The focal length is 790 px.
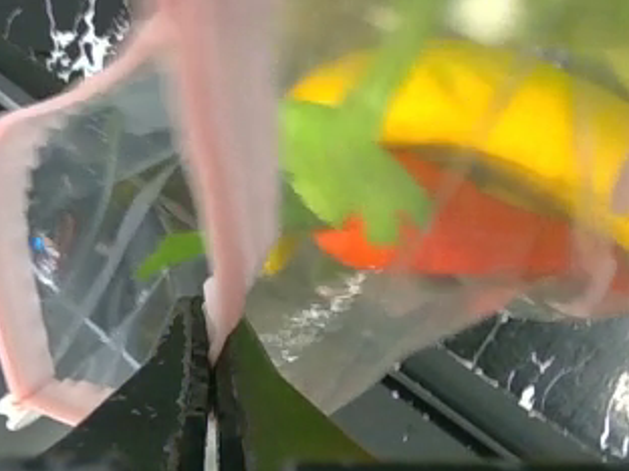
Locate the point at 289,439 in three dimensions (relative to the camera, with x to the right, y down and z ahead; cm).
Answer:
(-0.3, 2.2, 8.5)

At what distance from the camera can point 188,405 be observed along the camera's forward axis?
0.09 m

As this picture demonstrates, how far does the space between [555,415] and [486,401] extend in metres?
0.04

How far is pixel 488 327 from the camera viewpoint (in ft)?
1.47

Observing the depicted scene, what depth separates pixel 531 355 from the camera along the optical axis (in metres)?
0.44

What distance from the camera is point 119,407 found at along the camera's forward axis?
92 mm

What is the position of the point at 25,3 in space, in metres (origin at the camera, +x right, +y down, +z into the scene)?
(-0.223, -0.180, 0.582)

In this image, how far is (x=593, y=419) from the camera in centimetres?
42.9

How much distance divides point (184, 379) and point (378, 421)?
1.340 feet

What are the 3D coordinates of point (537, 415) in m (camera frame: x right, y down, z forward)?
(0.119, 0.097, 0.446)

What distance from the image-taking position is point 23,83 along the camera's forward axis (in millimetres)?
608

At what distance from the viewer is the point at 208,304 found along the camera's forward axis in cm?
13.2

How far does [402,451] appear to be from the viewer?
493mm

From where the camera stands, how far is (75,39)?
0.56m
